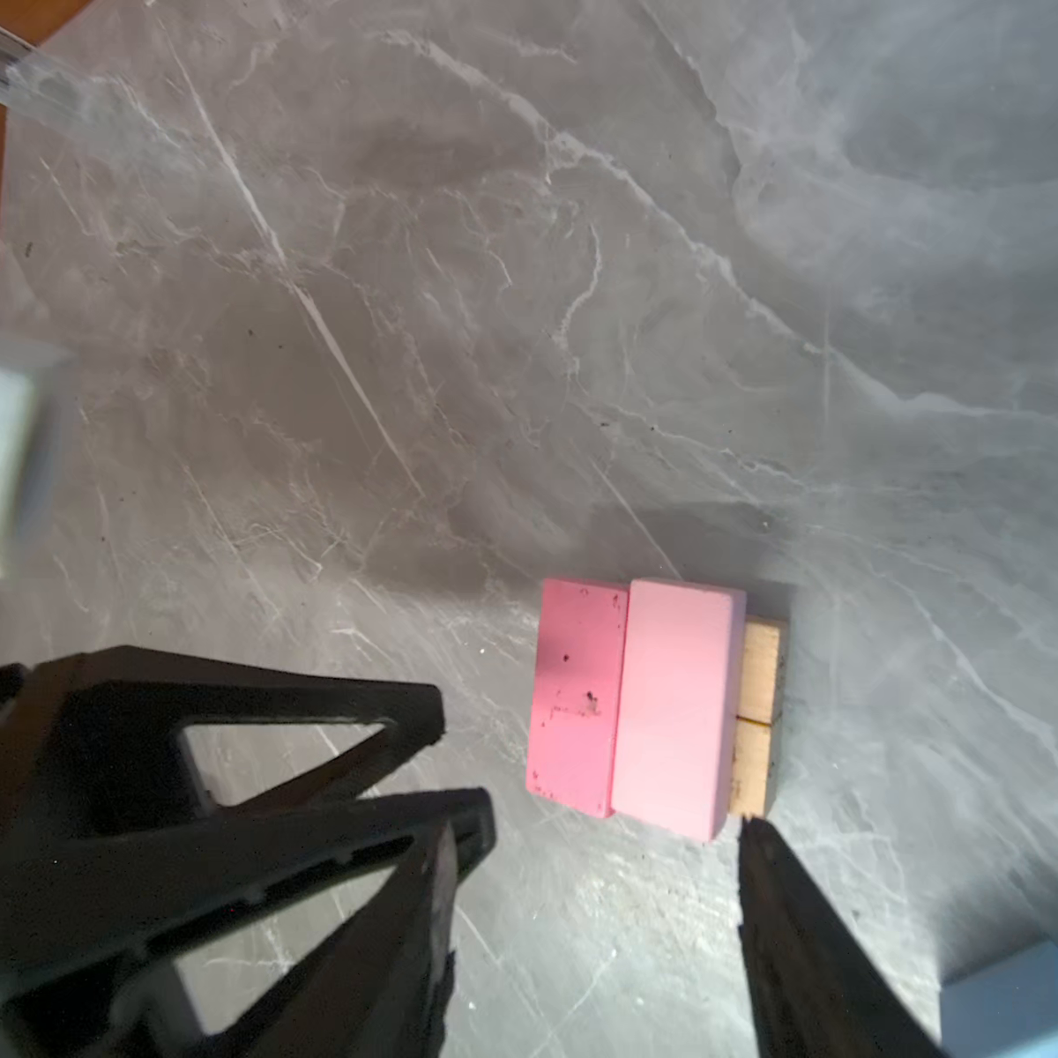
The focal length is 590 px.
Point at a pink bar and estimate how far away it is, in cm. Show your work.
Pixel: (684, 619)
Endpoints: (622, 705), (734, 715)
Size in the image = √((734 - 622)² + (715 - 705)²) = 112 px
Physical size ≈ 3.1 cm
Distance = focal length × physical size / size in the image = 590 × 3.1 / 112 = 16.3 cm
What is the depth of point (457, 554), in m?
0.234
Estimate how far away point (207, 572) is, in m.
0.318
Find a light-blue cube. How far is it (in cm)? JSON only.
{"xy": [1025, 1008], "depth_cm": 12.7}
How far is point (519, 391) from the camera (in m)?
0.223
